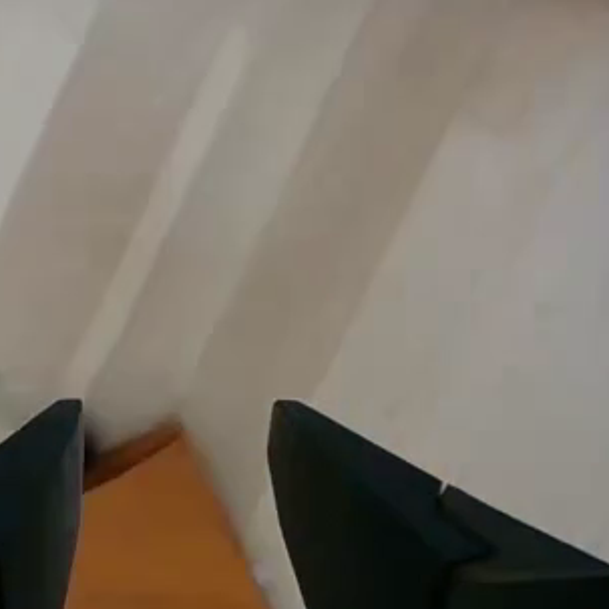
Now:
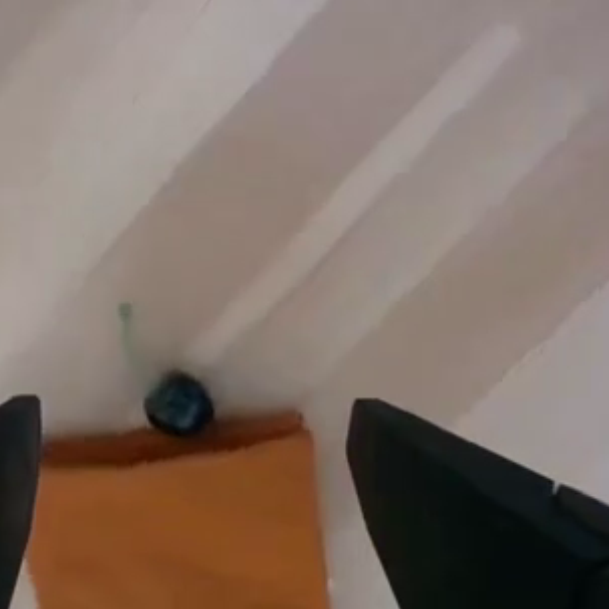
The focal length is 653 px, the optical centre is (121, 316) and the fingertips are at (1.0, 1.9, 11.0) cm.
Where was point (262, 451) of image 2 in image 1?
[151, 465]
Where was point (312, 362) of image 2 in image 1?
[174, 370]
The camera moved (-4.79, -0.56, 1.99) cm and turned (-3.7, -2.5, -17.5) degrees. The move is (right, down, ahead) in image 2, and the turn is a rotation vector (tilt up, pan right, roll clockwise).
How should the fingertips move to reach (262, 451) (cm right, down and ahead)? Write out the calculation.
Match in image 1: (151, 465)
Lens distortion: small
Without the rotation = (151, 465) rotated by (3.7, 2.5, 17.5) degrees = (139, 428)
Parallax in x = 139 - 262 = -123 px
Pixels from centre = 139 - 121 = 18 px
Depth = (focal length * move right - pixels from centre * move ahead) / parallax = (653 * (-4.79) - 18 * 1.99) / (-123) = (-3127.87 - 35.82) / (-123) = -3163.69 / (-123) = 25.7 cm
Right of the camera = (x - centre x) * depth / focal length = (262 - 121) * 25.7 / 653 = 5.5 cm
Down from the camera = (y - centre y) * depth / focal length = (451 - 316) * 25.7 / 653 = 5.3 cm
Offset = (right, down, depth) - fingertips = (5.5, 5.3, 25.7) - (1.0, 1.9, 11.0) = (4.5, 3.4, 14.7) cm
If I closed now, would that point be between the fingertips? no
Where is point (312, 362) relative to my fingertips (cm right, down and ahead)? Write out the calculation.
Match in image 1: (174, 370)
Lens distortion: small
Without the rotation = (174, 370) rotated by (3.7, 2.5, 17.5) degrees = (190, 346)
Parallax in x = 190 - 312 = -122 px
Pixels from centre = 190 - 121 = 69 px
Depth = (focal length * move right - pixels from centre * move ahead) / parallax = (653 * (-4.79) - 69 * 1.99) / (-122) = (-3127.87 - 137.31) / (-122) = -3265.18 / (-122) = 26.8 cm
Right of the camera = (x - centre x) * depth / focal length = (312 - 121) * 26.8 / 653 = 7.8 cm
Down from the camera = (y - centre y) * depth / focal length = (362 - 316) * 26.8 / 653 = 1.9 cm
Offset = (right, down, depth) - fingertips = (7.8, 1.9, 26.8) - (1.0, 1.9, 11.0) = (6.8, 0.0, 15.8) cm
If I closed now, would that point be between the fingertips? no
